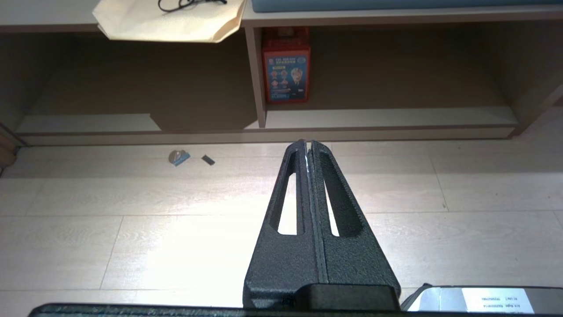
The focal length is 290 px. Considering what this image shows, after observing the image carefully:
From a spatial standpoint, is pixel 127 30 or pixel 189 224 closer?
pixel 127 30

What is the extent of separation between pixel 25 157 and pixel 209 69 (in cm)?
66.6

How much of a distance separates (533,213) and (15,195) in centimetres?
150.0

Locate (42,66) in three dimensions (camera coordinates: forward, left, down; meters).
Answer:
(0.990, 0.841, -0.326)

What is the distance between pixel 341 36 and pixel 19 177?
47.18 inches

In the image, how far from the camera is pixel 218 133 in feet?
2.924

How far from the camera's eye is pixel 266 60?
0.802 metres

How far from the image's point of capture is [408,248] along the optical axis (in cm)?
74.2

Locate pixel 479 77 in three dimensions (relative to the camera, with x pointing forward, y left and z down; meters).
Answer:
(0.964, -0.669, -0.280)

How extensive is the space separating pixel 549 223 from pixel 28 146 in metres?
1.597

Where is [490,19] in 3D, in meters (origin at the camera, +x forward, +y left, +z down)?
(0.592, -0.434, -0.294)

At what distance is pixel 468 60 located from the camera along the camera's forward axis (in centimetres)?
101.1

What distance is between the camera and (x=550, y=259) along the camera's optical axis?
2.350 feet

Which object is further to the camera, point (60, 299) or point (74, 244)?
point (74, 244)

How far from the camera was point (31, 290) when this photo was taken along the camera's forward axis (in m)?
0.704

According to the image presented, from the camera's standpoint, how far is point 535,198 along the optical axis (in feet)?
2.646

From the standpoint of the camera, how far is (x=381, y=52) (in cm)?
104.8

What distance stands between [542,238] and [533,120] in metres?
0.345

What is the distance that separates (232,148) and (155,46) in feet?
1.791

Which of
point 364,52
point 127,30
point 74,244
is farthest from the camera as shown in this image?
point 364,52

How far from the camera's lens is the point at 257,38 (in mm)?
654

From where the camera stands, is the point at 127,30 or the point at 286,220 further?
the point at 286,220

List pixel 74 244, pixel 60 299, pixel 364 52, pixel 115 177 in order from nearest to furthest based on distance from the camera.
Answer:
pixel 60 299 → pixel 74 244 → pixel 115 177 → pixel 364 52
